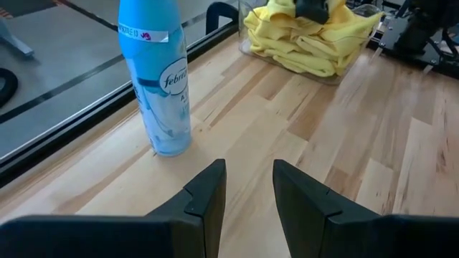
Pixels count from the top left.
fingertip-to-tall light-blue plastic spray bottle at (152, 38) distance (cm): 14.7
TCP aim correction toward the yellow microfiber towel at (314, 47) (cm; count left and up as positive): (-14.2, 5.5)
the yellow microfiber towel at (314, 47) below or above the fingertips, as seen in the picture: above
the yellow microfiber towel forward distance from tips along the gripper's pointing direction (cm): 35.6
